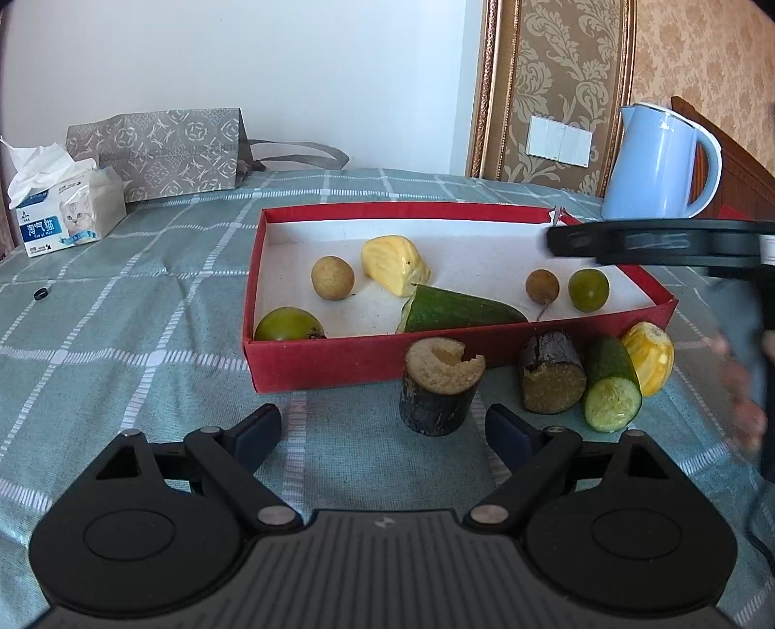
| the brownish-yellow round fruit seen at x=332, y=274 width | 2.8 cm. |
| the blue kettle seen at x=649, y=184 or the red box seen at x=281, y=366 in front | The red box. |
